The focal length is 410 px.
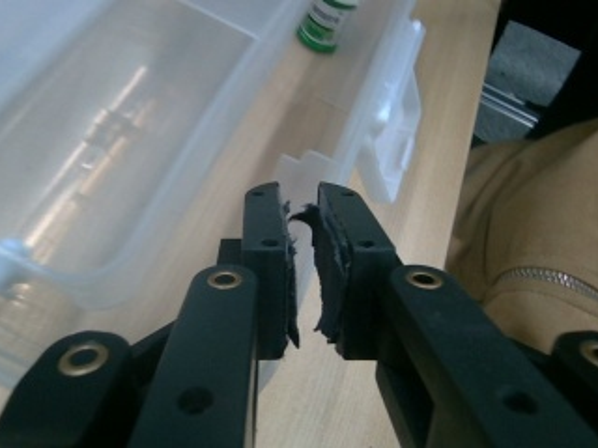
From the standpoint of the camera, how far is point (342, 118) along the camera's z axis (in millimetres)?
280

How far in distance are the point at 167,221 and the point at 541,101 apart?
1435 mm

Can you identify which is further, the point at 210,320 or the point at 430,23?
the point at 430,23

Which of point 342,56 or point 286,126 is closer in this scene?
point 286,126

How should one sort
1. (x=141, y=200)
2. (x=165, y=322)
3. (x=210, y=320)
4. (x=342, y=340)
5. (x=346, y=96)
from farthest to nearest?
(x=346, y=96) → (x=141, y=200) → (x=165, y=322) → (x=342, y=340) → (x=210, y=320)

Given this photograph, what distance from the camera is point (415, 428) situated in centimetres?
6.9

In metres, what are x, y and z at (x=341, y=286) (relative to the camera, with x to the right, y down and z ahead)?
(0.009, 0.013, 0.087)

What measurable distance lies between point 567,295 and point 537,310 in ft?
0.06

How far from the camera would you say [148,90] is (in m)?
0.25

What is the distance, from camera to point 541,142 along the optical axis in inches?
13.95

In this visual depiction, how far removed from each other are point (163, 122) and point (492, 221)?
0.757 feet

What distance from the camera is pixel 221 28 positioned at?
0.28 m

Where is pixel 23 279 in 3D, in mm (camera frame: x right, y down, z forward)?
(-136, 27, 189)

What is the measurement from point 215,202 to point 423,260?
0.429 feet

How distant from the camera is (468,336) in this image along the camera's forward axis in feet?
0.21

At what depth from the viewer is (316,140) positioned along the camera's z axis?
0.27 meters

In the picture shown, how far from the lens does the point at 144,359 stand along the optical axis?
2.73 inches

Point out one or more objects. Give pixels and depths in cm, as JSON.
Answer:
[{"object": "small green-labelled bottle", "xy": [327, 23], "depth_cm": 27.5}]
